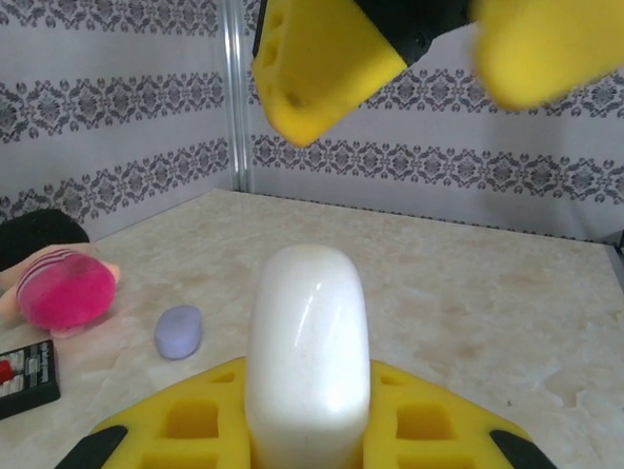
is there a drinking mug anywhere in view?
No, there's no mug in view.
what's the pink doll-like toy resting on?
It's lying on the beige marbled surface.
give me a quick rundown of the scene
A smooth white rounded object sits between the yellow gripper fingers at the bottom, over a beige marbled surface. A pink toy, a small lavender oval object and a black item with red and white parts are on the left, and more yellow gripper-like parts hang in from the top. The walls behind are light with dark ornate bands.
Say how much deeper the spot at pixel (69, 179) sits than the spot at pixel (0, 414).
The gap is 10.7 inches.
